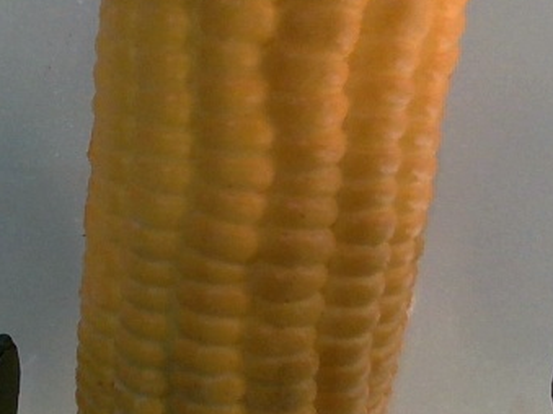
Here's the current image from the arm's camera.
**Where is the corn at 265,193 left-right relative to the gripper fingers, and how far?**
Left 0.4 cm.

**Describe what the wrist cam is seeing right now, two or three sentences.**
A yellow-orange ear of corn fills most of the view, running top to bottom with its rows of kernels clearly visible. The background is a plain, pale grey surface. A small dark shape pokes in at the lower left edge, possibly part of the gripper.

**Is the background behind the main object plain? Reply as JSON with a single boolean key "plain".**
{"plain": true}

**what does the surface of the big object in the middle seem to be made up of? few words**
rows of corn kernels, real or imitation

